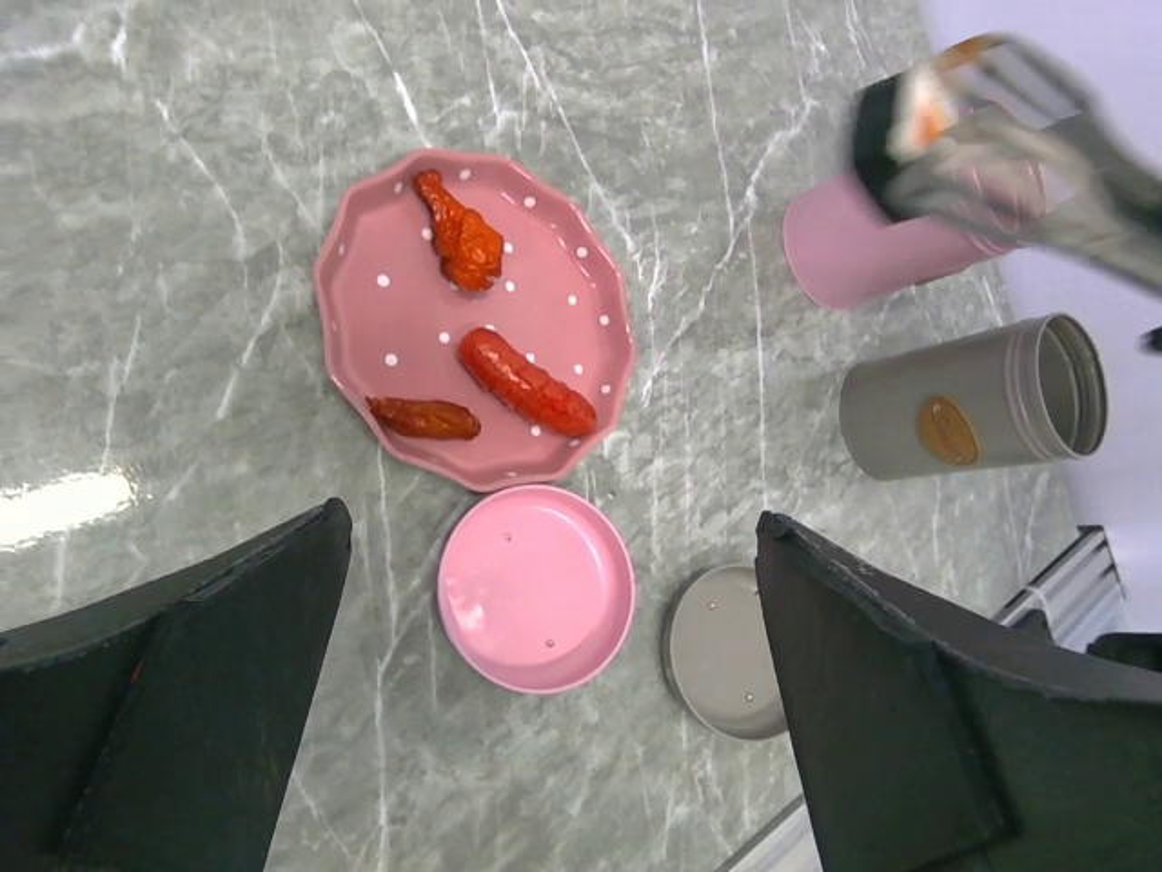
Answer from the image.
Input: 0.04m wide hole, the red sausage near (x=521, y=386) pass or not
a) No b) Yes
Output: b
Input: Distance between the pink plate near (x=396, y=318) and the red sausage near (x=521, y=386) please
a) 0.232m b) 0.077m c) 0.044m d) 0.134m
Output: b
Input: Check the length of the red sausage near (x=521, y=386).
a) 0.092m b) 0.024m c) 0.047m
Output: a
